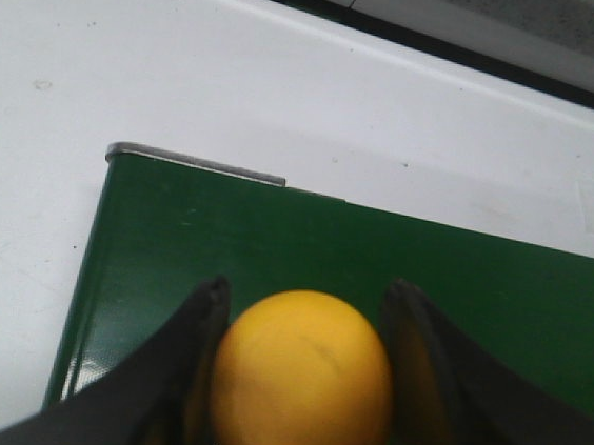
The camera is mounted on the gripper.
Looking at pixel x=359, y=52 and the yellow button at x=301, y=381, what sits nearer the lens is the yellow button at x=301, y=381.
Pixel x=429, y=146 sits 0.375 metres from the camera.
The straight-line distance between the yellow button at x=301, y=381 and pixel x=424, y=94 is 0.333 metres.
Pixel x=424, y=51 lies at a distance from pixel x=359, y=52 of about 0.063 metres.
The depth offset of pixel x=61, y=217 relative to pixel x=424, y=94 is -0.116 metres.
